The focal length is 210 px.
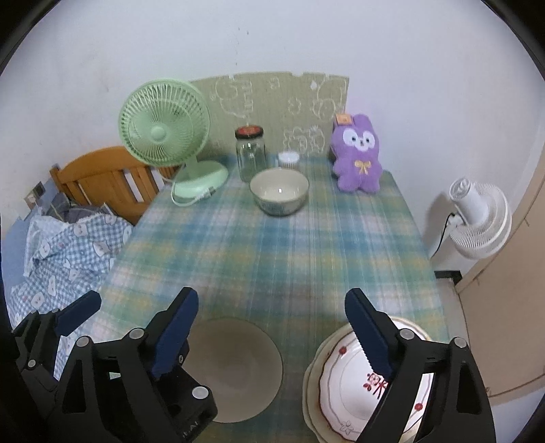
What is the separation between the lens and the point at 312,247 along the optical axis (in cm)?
40.0

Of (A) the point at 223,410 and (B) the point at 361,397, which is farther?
(B) the point at 361,397

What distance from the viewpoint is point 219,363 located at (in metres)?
0.220

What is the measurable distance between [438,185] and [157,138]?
90.2 cm

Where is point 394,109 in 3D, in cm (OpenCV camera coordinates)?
(35.7, -35.8, 45.1)

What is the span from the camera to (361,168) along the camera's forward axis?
471 millimetres

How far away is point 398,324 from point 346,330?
0.253 ft

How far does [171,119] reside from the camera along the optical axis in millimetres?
333

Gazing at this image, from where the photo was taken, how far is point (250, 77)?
17.84 inches

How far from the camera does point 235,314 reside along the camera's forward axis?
31.8cm

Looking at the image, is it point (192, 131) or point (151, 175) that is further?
point (151, 175)

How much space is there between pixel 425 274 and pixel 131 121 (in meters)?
0.679

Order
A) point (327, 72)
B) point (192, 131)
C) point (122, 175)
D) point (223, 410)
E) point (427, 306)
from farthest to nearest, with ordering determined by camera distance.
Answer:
point (122, 175) > point (327, 72) > point (192, 131) > point (427, 306) > point (223, 410)

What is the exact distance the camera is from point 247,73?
1.458 ft

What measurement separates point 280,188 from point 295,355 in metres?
0.346

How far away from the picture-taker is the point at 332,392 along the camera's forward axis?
7.41 inches

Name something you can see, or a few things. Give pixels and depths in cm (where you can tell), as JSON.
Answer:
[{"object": "stacked plates", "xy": [344, 382], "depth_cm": 21.1}, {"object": "grey bowl", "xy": [235, 368]}, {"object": "counter", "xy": [273, 245], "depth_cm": 40.9}, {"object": "patterned bowl", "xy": [279, 196]}]

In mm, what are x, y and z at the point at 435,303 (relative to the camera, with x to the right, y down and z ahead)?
(312, 132, 290)
